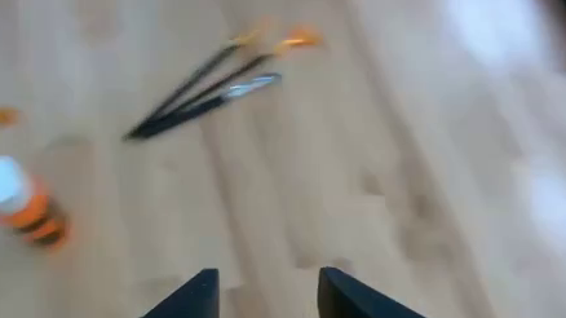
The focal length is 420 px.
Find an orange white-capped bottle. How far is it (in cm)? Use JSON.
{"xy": [0, 189], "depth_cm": 21.9}
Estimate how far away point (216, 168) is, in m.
0.34
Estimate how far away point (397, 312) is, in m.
0.08
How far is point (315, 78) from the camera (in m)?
0.38
